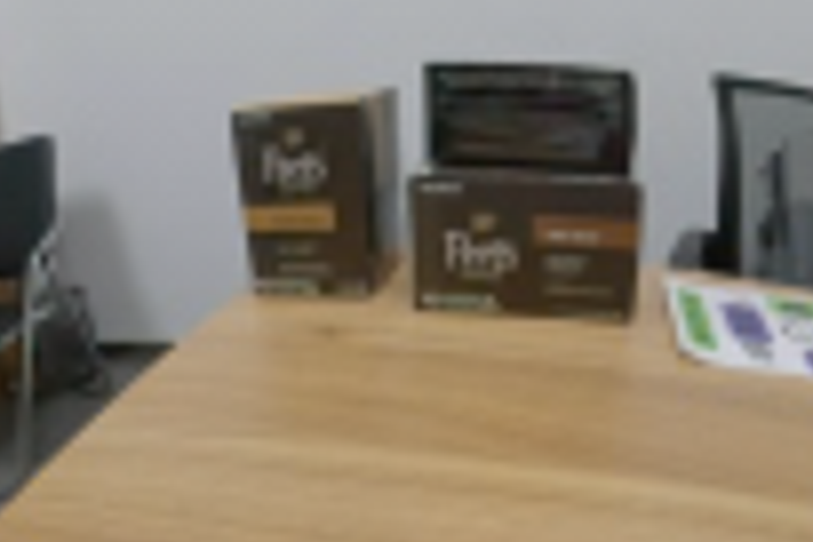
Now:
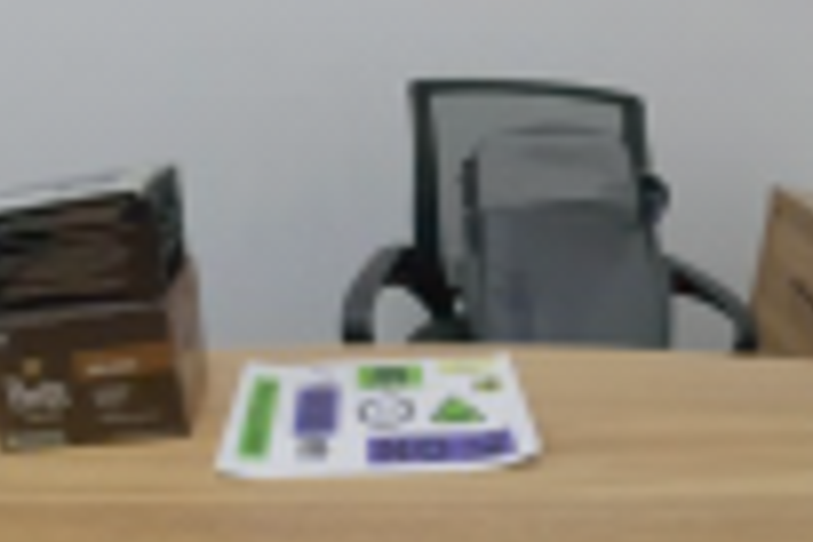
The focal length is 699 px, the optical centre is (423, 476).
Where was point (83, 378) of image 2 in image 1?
[540, 242]
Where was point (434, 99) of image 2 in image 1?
[736, 95]
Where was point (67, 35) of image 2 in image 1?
out of view
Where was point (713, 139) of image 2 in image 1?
out of view
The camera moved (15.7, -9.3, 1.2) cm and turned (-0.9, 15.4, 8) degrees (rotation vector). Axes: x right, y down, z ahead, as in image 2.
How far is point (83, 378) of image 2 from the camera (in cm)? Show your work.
In image 1: (540, 242)
Lens distortion: too large to triangulate
Depth ≈ 41.3 cm
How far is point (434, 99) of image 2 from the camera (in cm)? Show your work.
In image 1: (736, 95)
Lens distortion: too large to triangulate
Depth ≈ 109.8 cm
